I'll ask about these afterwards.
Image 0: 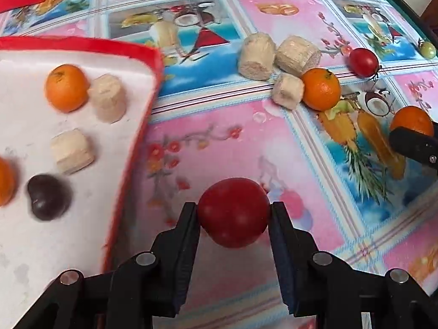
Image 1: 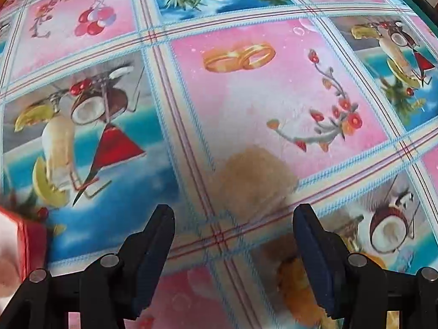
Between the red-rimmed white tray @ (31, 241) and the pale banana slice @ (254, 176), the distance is 12 centimeters.
